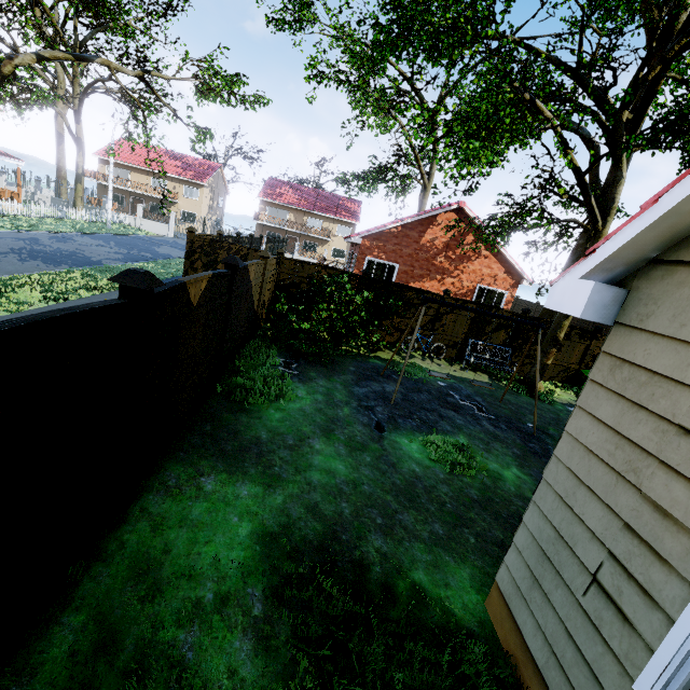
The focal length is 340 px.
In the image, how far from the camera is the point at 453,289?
20953 mm

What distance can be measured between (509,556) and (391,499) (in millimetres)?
1695

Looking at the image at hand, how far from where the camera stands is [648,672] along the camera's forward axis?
2033 millimetres

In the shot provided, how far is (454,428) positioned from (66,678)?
6.77 meters

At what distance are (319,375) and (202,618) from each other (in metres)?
5.75

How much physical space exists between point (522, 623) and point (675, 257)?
3229 mm

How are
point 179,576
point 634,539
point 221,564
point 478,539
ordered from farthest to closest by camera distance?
1. point 478,539
2. point 221,564
3. point 179,576
4. point 634,539

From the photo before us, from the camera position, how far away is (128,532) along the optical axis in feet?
10.9

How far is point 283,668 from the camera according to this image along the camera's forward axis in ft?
8.70

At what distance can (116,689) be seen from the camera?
7.52ft

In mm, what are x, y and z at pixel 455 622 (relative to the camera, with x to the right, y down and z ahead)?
(1069, 2686, 3338)

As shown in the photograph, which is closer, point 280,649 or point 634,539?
point 634,539

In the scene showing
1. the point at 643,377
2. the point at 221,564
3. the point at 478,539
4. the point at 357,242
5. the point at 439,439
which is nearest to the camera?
the point at 643,377

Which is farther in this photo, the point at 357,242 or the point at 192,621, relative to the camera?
the point at 357,242

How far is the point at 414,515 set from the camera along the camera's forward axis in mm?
4605

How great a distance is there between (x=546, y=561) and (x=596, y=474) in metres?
0.93

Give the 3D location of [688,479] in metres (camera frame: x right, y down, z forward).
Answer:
(2.05, 0.80, 2.06)

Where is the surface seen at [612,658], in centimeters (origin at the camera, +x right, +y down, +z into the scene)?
(175, 205, 226)

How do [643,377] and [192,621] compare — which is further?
[192,621]

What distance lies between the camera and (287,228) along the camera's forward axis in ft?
151

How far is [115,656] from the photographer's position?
2.45 m

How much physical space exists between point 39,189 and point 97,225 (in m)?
13.4

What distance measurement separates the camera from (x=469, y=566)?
4.05 metres
